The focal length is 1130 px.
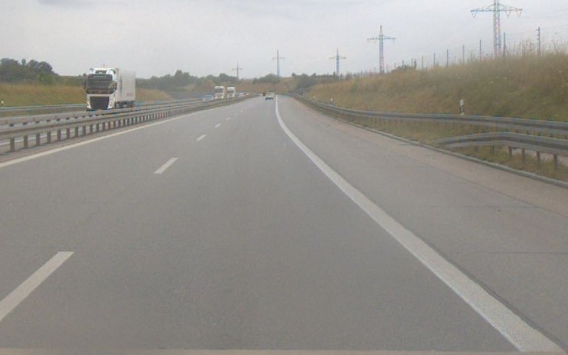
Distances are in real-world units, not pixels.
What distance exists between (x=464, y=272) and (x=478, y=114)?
3342cm

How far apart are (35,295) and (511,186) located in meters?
13.0

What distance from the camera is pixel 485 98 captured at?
4452 centimetres

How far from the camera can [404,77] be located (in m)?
72.6

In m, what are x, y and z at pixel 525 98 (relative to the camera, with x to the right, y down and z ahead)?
(8.73, -2.73, 40.69)

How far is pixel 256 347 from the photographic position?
7078 mm

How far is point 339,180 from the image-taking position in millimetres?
21410

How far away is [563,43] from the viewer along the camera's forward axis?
140 feet

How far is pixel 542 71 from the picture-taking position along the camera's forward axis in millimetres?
41803

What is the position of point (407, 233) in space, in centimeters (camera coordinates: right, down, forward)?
(144, 61, 1323)

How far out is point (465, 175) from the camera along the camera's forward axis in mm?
23553

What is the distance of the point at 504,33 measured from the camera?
4738 centimetres

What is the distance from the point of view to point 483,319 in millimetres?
8018

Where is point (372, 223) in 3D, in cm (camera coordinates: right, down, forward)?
(109, 55, 1410)
